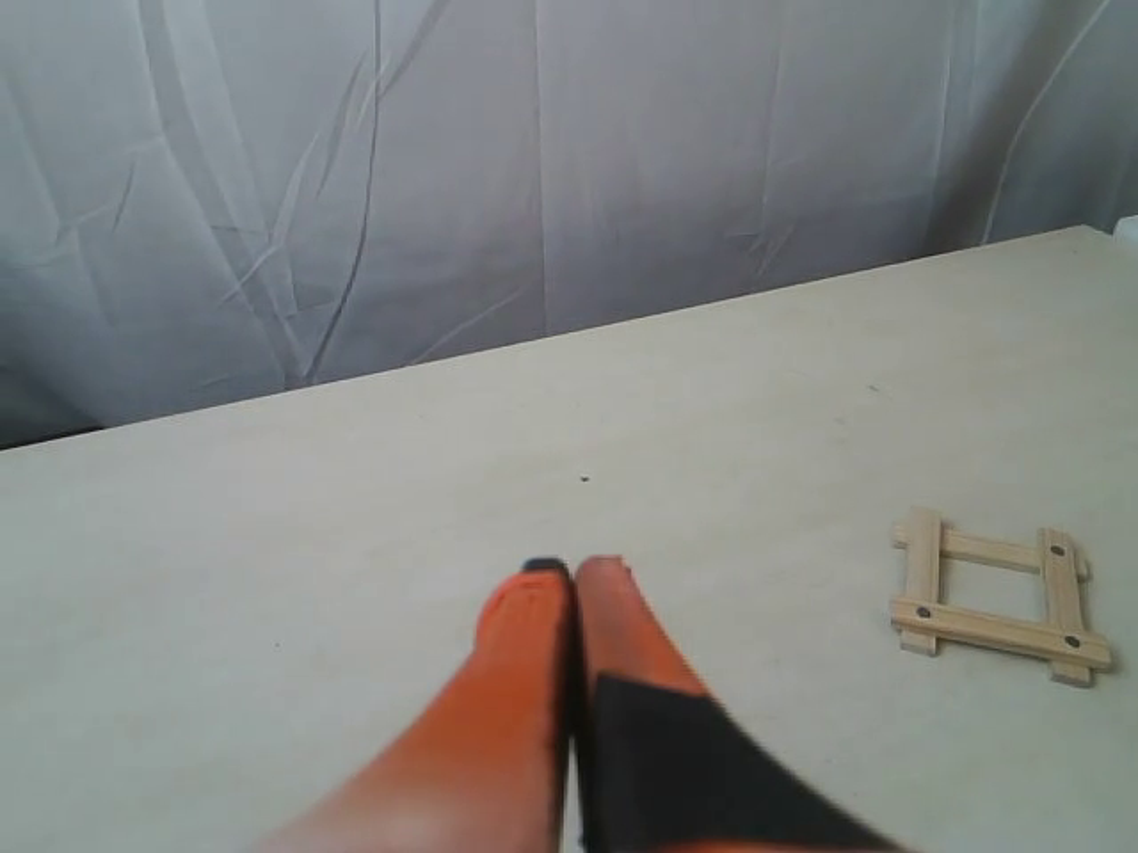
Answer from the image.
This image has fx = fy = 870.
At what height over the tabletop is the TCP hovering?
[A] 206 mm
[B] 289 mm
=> [B]
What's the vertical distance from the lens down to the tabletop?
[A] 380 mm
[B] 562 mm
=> [A]
